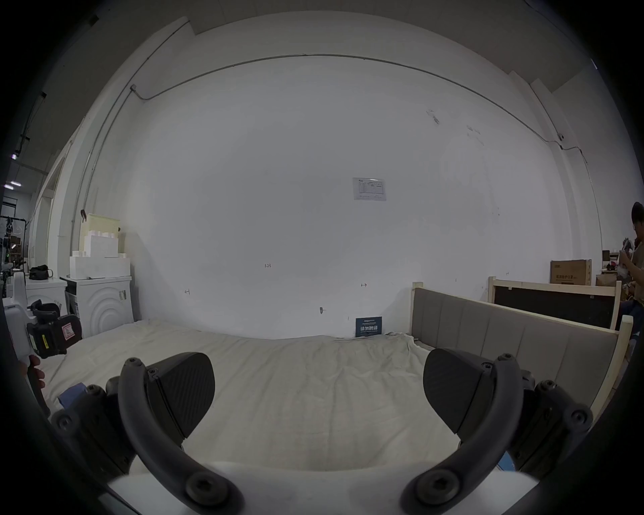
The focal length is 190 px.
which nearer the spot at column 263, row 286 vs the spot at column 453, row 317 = The spot at column 453, row 317.
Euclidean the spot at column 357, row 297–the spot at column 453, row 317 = 24 in.
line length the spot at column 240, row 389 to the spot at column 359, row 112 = 74 in.
